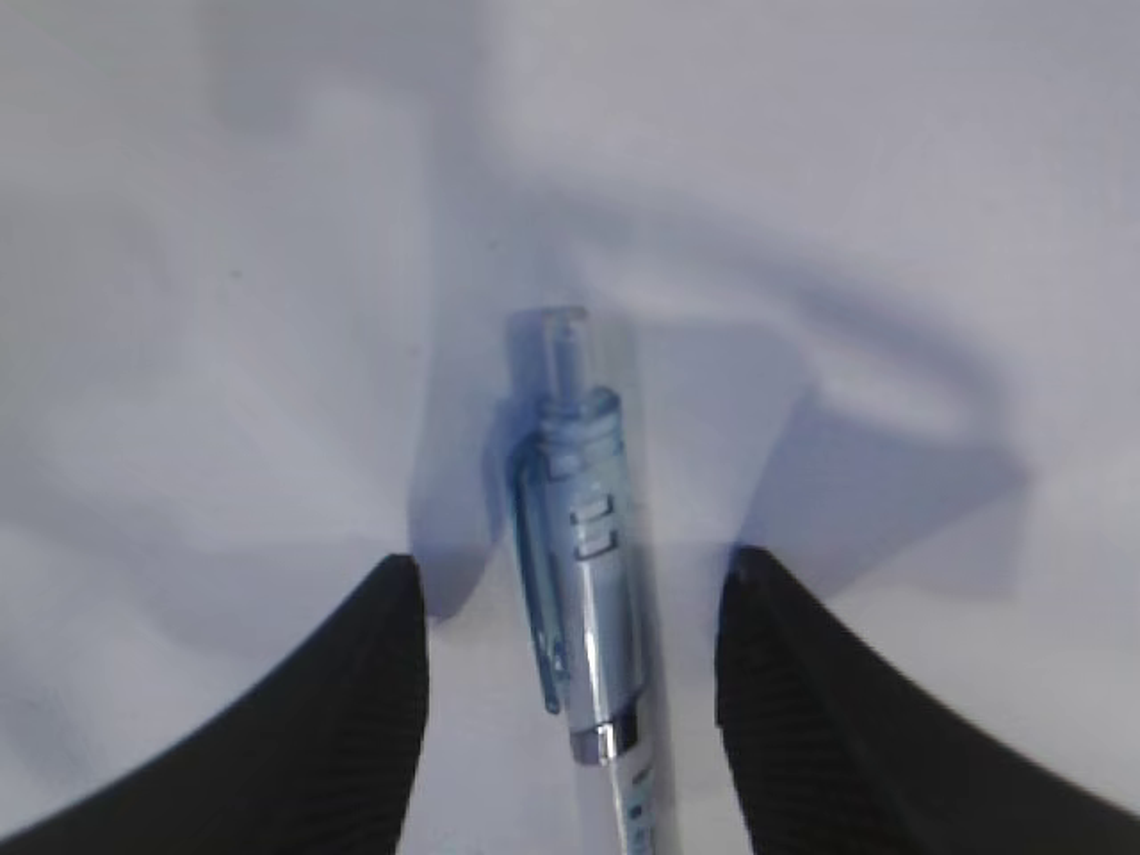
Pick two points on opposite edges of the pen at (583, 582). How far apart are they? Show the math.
Physical size: about 1.5 cm
Edge pixels: (525, 588), (637, 578)
Size in pixels = sqrt((637 - 525)^2 + (588 - 578)^2) = 112 px
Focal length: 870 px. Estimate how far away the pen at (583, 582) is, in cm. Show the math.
Distance from the camera = focal length * physical size / size in pixels = 870 * 1.5 / 112 = 11.7 cm
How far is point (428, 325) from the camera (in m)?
0.111
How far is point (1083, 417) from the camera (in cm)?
10.5
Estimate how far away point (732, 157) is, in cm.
9.9
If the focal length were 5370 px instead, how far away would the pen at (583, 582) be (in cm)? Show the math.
Distance from the camera = focal length * physical size / size in pixels = 5370 * 1.5 / 112 = 71.9 cm
